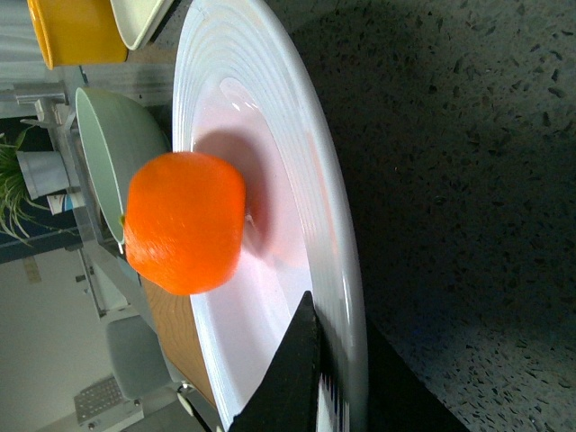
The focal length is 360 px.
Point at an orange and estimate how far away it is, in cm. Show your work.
Position in the image: (186, 195)
Endpoints: (125, 216), (242, 230)
Span in the image = √((242 − 125)² + (230 − 216)²) = 118 px
Real span ≈ 5.1 cm
Distance = focal length × real span ÷ span in the image = 360 × 5.1 ÷ 118 = 15.6 cm
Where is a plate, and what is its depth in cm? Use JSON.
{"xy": [247, 107], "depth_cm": 15.6}
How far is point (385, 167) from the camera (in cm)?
12.8
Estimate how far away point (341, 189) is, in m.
0.064
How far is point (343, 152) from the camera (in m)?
0.143
